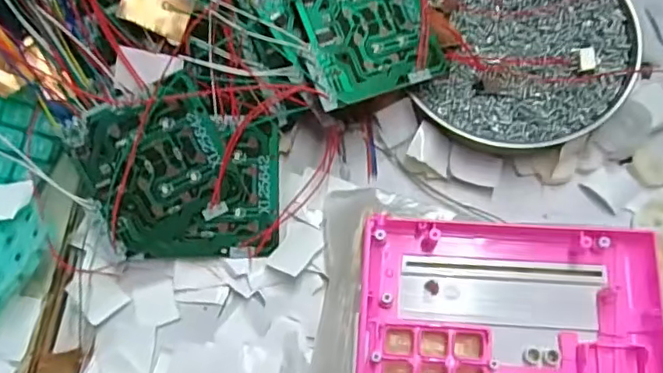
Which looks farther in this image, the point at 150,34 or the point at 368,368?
the point at 150,34

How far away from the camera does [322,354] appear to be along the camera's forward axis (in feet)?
0.880

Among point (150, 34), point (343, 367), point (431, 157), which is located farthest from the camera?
point (431, 157)

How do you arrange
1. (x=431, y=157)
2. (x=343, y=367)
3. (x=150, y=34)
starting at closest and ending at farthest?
(x=343, y=367)
(x=150, y=34)
(x=431, y=157)

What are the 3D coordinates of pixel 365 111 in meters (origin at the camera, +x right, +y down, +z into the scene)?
(0.019, -0.042, 0.324)

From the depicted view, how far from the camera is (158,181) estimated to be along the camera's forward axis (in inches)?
11.60

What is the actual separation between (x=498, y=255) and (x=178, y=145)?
6.48 inches

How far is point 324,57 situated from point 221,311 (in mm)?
139

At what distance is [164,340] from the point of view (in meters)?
0.300

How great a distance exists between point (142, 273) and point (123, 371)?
4.8 centimetres

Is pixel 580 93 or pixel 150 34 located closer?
pixel 150 34

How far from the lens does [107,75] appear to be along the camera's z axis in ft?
0.924

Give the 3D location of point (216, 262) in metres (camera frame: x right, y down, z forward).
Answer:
(-0.059, 0.039, 0.306)

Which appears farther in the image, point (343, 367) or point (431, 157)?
point (431, 157)

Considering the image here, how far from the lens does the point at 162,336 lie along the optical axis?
30.1cm

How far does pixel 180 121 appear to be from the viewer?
0.956 feet

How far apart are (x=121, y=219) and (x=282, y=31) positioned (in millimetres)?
122

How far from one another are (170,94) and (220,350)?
0.128 meters

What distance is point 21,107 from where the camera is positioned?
0.295 m

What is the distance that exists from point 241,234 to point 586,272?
0.169 m

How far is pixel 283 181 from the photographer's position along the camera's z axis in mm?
320

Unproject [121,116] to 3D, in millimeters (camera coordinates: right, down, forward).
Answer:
(-101, -34, 286)

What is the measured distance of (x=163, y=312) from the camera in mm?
305
